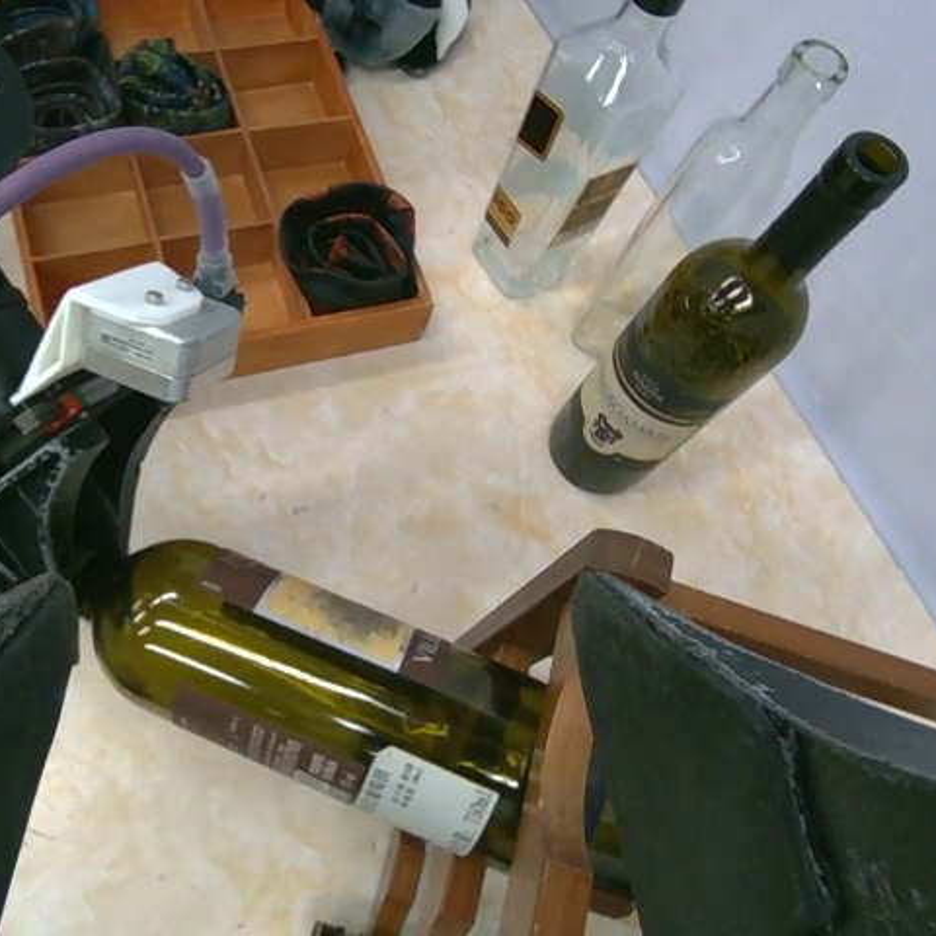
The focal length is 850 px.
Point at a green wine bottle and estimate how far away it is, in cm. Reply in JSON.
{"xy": [326, 691], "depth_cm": 31.3}
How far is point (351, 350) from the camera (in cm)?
60.3
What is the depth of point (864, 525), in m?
0.616
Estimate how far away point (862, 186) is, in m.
0.344
